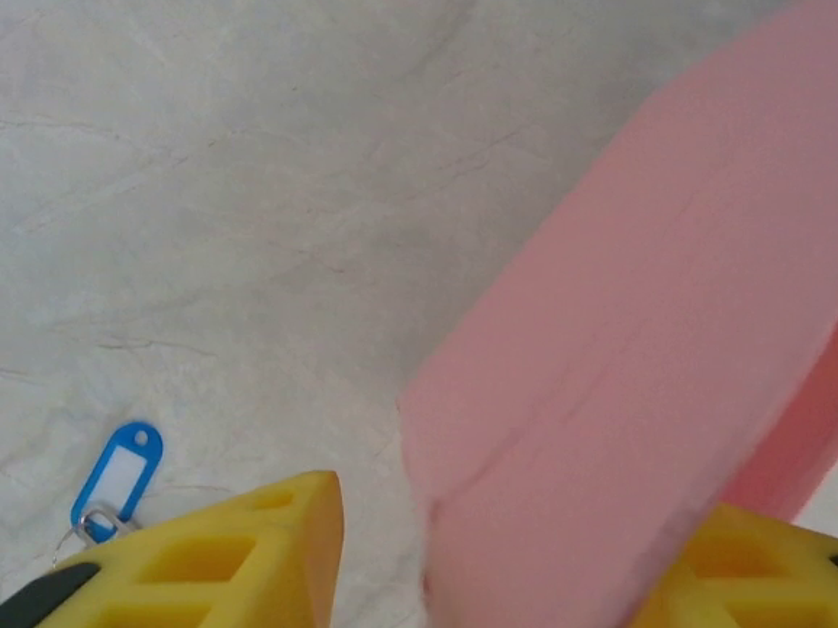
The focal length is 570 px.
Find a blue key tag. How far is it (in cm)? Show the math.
Pixel: (121, 474)
Opposite edges: (88, 536), (148, 425)
Apparent size = √((148 − 88)² + (536 − 425)²) = 126 px
True size ≈ 4.8 cm
Depth = focal length × true size ÷ apparent size = 570 × 4.8 ÷ 126 = 21.7 cm
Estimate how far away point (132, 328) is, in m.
0.24
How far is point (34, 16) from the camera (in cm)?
26.7
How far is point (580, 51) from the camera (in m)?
0.25
